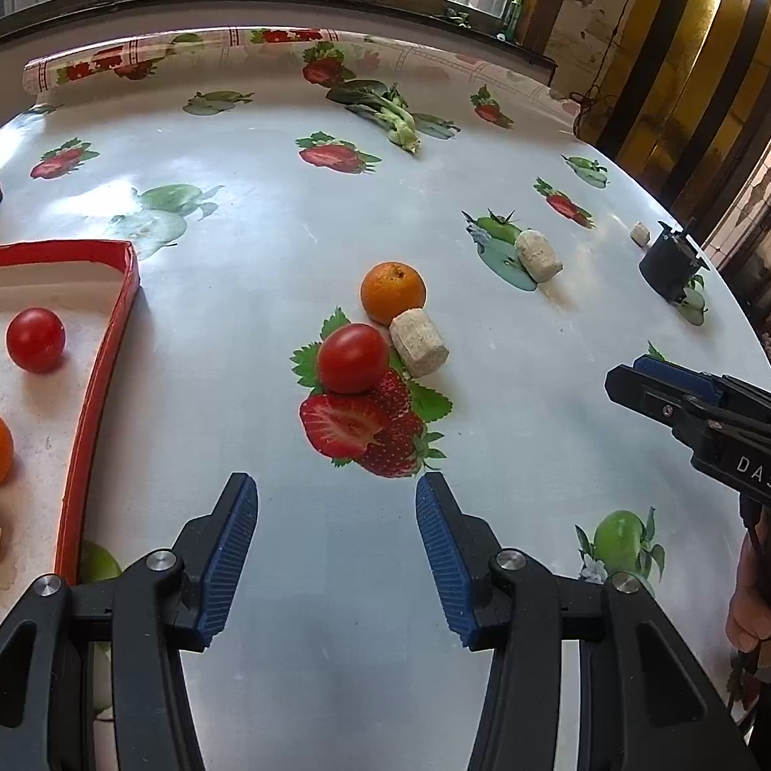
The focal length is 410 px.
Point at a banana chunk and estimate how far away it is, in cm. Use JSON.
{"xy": [422, 352], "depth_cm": 19.0}
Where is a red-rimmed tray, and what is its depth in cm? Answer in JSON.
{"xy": [47, 407], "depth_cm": 15.8}
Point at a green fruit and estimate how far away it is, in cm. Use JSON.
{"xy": [619, 532], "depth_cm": 17.2}
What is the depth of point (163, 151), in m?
0.30
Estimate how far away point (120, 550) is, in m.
0.14
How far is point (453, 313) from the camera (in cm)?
23.7
